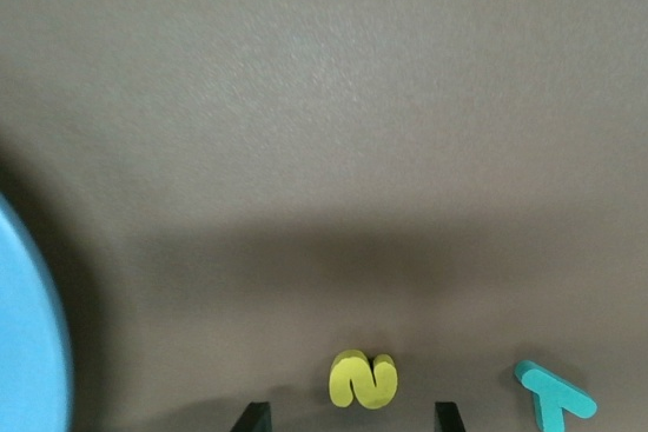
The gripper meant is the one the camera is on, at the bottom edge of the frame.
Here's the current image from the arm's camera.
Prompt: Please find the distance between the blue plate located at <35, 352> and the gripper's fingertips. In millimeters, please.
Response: 103 mm.

